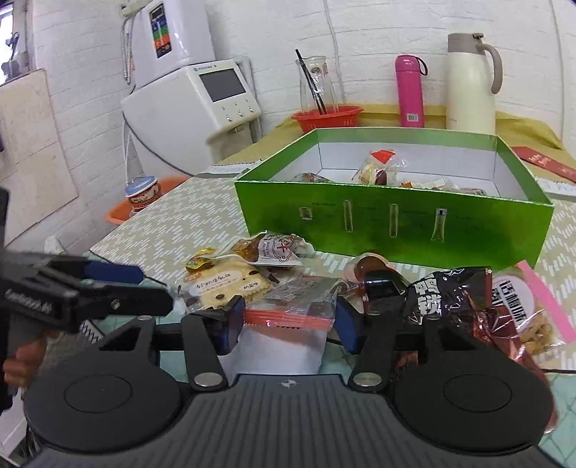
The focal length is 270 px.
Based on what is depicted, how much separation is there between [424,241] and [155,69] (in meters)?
0.874

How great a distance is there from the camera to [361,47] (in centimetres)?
59.0

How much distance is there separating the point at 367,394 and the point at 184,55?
84.5 centimetres

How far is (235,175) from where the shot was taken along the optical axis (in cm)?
50.3

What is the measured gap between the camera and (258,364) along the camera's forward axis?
0.442ft

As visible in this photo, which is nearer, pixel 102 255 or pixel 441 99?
pixel 102 255

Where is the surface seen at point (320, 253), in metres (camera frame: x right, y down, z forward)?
(0.030, 0.018, 0.247)

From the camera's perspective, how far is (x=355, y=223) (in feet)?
0.700

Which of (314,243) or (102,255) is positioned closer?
(314,243)

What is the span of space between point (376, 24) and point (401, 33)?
7.2 centimetres

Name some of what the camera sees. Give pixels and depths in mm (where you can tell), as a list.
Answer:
- green box (393, 224): 196 mm
- red-edged clear packet (288, 310)

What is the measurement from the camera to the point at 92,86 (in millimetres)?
714

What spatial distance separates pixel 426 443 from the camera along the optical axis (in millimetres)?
34

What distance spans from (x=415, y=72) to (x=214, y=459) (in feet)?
2.356

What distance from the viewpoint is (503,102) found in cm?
47.5

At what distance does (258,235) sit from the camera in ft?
0.819

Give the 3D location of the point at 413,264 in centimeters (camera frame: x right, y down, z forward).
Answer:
(10.4, 2.5, 20.7)

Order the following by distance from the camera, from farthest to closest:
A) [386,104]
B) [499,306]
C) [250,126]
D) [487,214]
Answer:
[250,126]
[386,104]
[487,214]
[499,306]
